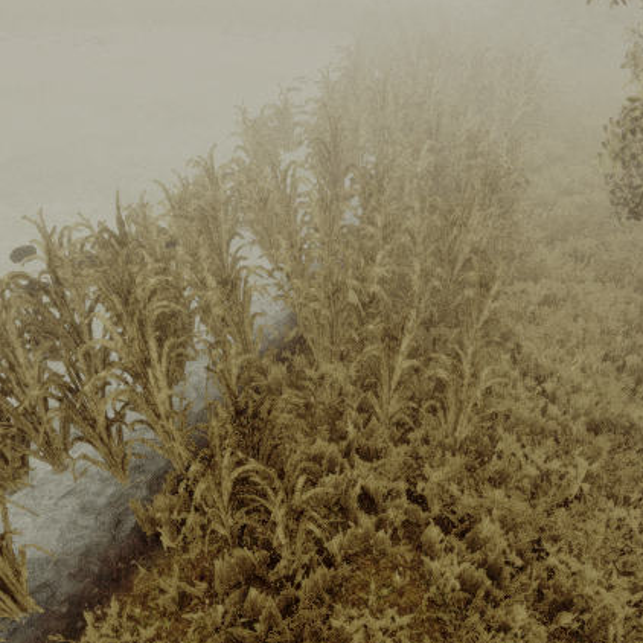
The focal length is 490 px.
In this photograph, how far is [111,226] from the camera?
32.7 feet

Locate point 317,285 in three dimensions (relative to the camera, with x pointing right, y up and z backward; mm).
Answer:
(-38, 420, -5535)

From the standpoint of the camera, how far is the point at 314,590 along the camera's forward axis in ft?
13.1

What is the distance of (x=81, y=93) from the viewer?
17.3m

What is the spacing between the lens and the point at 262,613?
3710 mm

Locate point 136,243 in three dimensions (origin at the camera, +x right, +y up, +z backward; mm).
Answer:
(-2428, 1046, -6410)

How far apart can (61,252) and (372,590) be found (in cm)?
564

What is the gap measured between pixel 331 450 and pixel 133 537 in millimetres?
1936

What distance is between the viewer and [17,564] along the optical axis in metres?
4.21

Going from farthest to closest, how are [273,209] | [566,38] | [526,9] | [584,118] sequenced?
[526,9]
[566,38]
[584,118]
[273,209]

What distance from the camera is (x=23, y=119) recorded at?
49.7 ft

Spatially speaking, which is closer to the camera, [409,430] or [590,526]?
[590,526]

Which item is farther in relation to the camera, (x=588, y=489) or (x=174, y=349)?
(x=174, y=349)

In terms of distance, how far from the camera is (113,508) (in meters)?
4.77

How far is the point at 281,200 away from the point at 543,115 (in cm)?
839

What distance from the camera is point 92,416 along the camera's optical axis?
4.39m

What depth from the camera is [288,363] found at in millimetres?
6096

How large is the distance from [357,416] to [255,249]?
4.47 meters

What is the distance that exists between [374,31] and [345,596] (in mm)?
20198

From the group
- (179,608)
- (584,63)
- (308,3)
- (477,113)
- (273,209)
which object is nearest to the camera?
(179,608)

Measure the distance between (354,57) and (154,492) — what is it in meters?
12.4

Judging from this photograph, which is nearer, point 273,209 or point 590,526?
point 590,526

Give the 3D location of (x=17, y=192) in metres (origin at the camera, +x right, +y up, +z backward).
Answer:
(-7.01, 3.00, -11.25)
